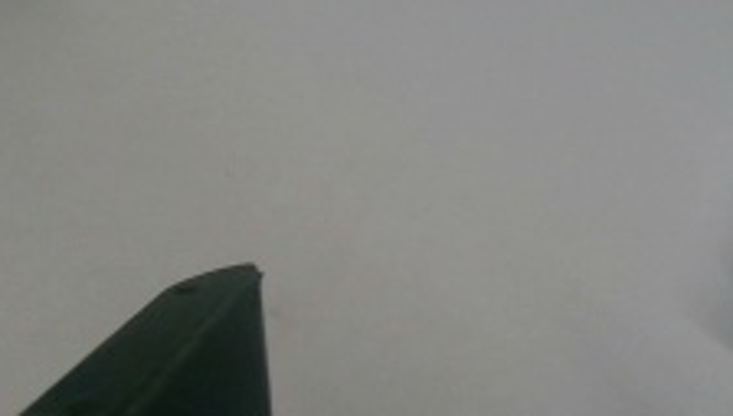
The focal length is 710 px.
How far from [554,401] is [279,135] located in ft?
0.449

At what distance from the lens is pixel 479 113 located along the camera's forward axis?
0.271 m

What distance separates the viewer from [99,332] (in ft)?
0.657

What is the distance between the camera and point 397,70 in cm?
29.2

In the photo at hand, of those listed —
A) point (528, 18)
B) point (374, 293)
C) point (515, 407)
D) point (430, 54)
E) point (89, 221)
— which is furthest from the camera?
point (528, 18)

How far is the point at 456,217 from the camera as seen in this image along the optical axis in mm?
230

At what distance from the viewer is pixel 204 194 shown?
240 millimetres

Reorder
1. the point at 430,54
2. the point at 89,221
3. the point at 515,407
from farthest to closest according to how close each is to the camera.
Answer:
the point at 430,54, the point at 89,221, the point at 515,407

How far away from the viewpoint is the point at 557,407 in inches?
7.00

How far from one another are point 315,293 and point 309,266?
11mm

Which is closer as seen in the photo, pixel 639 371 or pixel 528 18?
pixel 639 371

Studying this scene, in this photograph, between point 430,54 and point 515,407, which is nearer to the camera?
point 515,407

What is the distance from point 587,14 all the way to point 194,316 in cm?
28.9

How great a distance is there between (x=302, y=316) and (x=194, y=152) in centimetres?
8.3

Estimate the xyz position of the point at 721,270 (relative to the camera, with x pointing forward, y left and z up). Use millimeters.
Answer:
(210, -112, -19)

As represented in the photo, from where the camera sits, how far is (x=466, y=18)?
1.060ft

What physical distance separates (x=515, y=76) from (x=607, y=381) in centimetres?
14.6

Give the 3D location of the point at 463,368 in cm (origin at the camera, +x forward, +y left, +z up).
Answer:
(18.8, -2.6, -4.3)

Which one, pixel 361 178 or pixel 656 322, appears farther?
pixel 361 178

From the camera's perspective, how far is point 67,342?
0.649 ft

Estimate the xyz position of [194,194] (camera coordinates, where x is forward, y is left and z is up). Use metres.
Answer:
(0.240, 0.054, 0.004)

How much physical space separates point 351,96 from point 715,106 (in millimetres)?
145

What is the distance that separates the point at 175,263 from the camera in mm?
218
